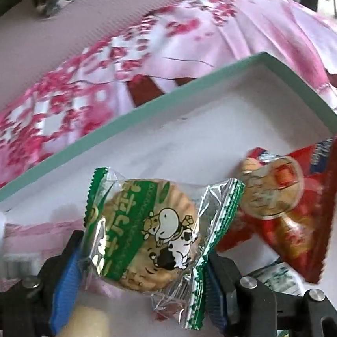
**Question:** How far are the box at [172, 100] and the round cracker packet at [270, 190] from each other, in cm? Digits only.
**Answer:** 10.8

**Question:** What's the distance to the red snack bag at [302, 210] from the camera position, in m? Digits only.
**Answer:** 0.098

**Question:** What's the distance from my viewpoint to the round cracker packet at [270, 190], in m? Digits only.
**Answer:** 0.109

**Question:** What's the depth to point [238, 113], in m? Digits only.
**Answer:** 0.194

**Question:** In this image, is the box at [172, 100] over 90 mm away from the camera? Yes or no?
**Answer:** Yes.

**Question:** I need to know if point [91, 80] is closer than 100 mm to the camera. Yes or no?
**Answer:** No.

